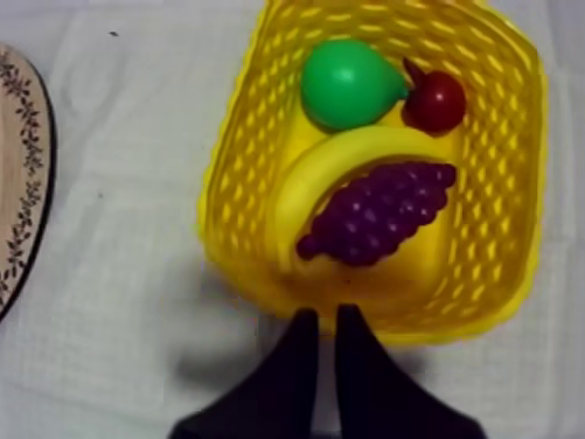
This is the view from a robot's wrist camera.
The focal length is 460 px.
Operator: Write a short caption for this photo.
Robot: A gripper reaches toward a yellow basket of colorful toy fruit on a white cloth.
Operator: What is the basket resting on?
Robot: The basket is resting on a white cloth.
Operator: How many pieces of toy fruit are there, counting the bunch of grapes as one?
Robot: There are four pieces of toy fruit.
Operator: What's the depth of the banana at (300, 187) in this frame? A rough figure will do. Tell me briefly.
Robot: About 298 mm from the camera.
